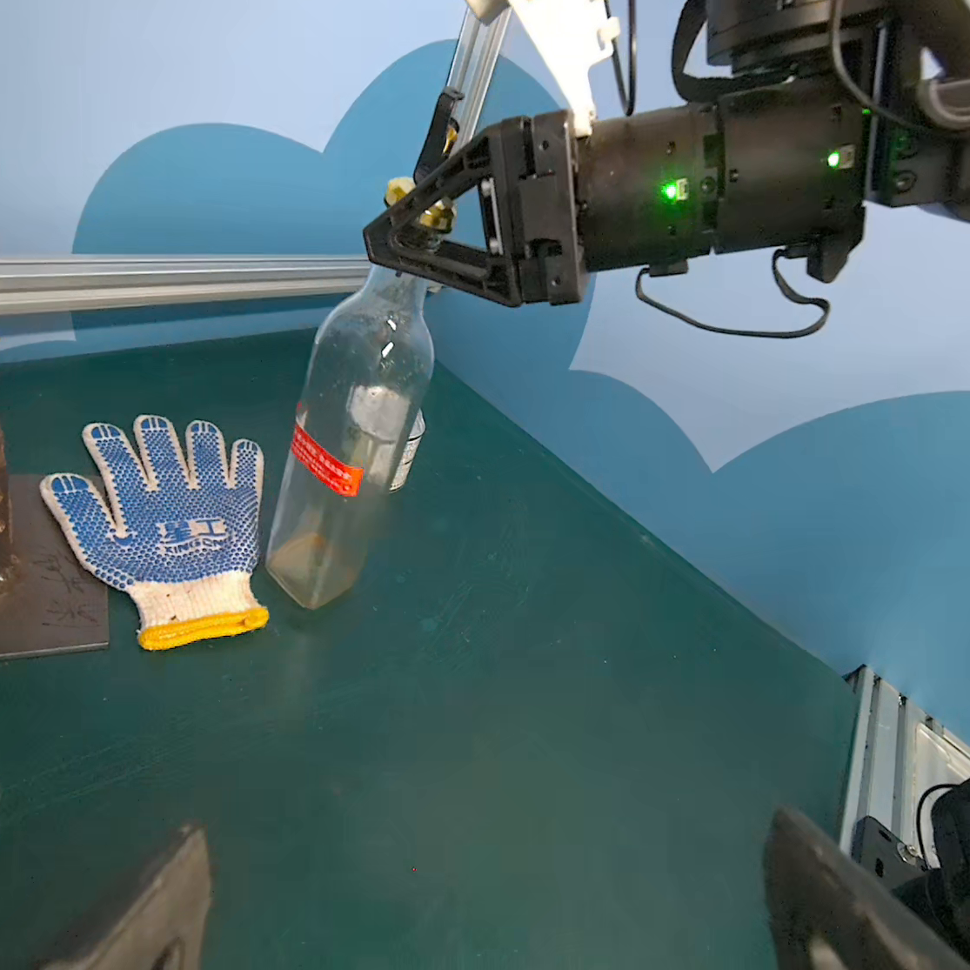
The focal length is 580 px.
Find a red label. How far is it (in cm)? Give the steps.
Position in the image: (335, 475)
Opposite edges: (292, 441), (359, 487)
Apparent size = sqrt((359 - 292)^2 + (487 - 441)^2) = 81 px
Real size ≈ 5.0 cm
Depth = focal length * real size / apparent size = 580 * 5.0 / 81 = 35.8 cm
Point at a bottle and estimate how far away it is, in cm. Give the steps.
Position in the image: (370, 363)
Opposite edges: (295, 424), (405, 453)
Apparent size = sqrt((405 - 295)^2 + (453 - 424)^2) = 114 px
Real size ≈ 6.7 cm
Depth = focal length * real size / apparent size = 580 * 6.7 / 114 = 34.1 cm
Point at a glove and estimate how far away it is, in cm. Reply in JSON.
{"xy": [172, 547], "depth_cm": 38.6}
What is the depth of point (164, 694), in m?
0.330
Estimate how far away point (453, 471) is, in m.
0.587
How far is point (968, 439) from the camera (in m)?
0.520
